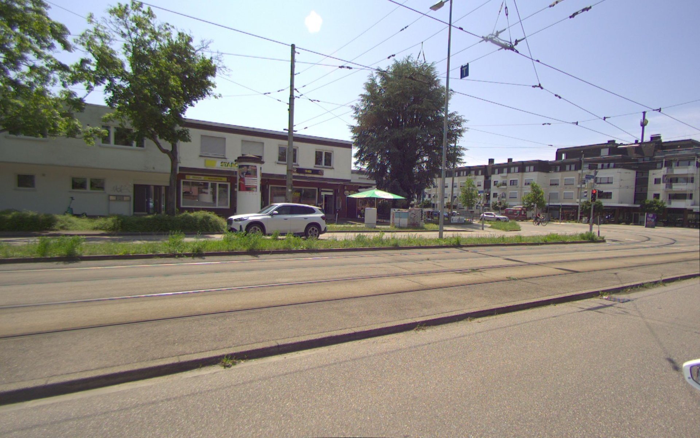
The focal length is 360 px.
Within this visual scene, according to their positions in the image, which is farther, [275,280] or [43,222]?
[43,222]

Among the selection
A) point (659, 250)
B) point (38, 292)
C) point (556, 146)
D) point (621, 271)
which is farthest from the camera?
point (556, 146)

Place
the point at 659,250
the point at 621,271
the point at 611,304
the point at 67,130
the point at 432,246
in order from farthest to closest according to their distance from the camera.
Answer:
the point at 67,130
the point at 659,250
the point at 432,246
the point at 621,271
the point at 611,304

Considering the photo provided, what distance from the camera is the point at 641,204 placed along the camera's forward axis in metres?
63.9

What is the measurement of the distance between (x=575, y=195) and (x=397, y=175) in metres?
50.4

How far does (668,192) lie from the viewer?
6956 cm

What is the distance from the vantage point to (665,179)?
64.4 m

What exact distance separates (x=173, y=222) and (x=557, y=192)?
7832cm

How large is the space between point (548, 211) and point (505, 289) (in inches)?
2922

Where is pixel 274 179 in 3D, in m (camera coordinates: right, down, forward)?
(-6.70, -3.46, 30.74)

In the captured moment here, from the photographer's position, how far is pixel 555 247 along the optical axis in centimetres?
1533

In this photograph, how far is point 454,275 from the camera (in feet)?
27.0

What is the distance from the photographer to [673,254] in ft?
47.1

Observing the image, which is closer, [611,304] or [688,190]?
[611,304]

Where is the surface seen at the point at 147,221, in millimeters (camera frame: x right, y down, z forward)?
(-10127, -13, 17716)

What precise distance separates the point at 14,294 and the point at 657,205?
271 ft

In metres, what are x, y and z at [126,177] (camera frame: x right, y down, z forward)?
(-15.85, -2.95, 25.18)

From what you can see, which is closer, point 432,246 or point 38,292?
point 38,292

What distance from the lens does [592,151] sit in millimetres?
73284

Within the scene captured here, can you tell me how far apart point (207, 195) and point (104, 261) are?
26.5m

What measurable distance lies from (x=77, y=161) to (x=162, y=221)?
30.3 feet

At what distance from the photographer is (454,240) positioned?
1507 cm

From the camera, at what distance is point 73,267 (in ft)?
24.7
